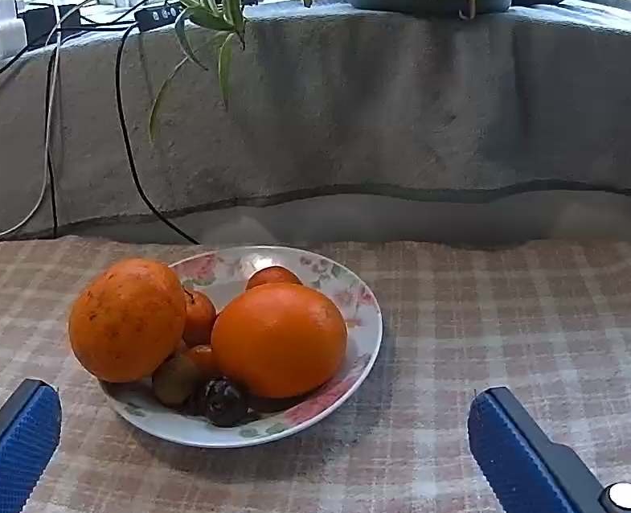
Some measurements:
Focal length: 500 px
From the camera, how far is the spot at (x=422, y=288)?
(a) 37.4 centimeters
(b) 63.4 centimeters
a
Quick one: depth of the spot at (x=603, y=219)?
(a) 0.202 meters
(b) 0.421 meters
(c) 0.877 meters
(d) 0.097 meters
b
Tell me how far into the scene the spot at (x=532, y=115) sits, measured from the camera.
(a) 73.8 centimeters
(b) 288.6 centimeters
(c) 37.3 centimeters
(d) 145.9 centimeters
c
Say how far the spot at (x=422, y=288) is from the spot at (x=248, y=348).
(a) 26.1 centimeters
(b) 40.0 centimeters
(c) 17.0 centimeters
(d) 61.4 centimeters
c
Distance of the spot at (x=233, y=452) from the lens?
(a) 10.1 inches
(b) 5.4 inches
a
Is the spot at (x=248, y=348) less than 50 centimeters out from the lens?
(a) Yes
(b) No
a
